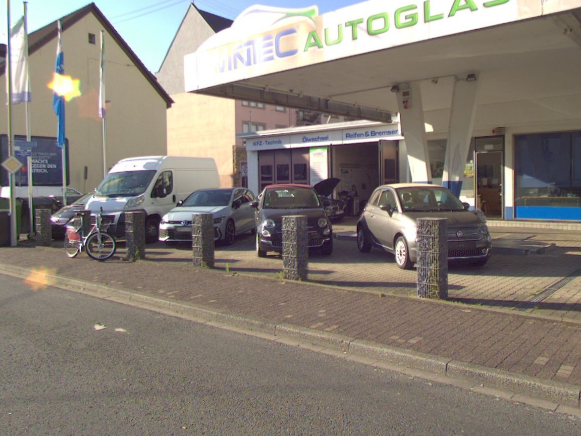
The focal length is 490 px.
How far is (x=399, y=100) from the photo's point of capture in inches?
587

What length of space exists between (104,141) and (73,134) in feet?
6.76

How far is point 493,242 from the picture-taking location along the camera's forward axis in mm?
8452

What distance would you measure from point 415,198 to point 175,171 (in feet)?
24.1

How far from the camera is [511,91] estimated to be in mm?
13605

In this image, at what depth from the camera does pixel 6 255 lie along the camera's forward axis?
1266 centimetres

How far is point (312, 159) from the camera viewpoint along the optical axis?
22491 mm

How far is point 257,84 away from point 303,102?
244cm

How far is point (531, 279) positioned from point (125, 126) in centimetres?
3067

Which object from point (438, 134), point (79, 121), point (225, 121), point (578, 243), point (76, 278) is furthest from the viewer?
point (225, 121)

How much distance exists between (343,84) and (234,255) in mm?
5012

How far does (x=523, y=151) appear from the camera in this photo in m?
16.0

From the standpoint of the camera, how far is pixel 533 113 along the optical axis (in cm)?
1505

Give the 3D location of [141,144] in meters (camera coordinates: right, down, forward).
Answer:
(-10.36, -4.98, 34.40)

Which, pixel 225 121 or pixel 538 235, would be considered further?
pixel 225 121

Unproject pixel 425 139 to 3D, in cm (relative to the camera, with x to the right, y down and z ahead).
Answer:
(338, -189, 1219)

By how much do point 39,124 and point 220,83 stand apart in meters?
23.2

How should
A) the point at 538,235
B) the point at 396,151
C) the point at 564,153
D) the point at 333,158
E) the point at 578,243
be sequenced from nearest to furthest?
1. the point at 578,243
2. the point at 538,235
3. the point at 564,153
4. the point at 396,151
5. the point at 333,158

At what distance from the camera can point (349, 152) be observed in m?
23.8

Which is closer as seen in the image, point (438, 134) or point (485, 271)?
point (485, 271)

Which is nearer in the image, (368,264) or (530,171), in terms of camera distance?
(368,264)

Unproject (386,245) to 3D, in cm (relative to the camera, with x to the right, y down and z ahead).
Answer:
(190, 54, 980)

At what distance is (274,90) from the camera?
41.4ft
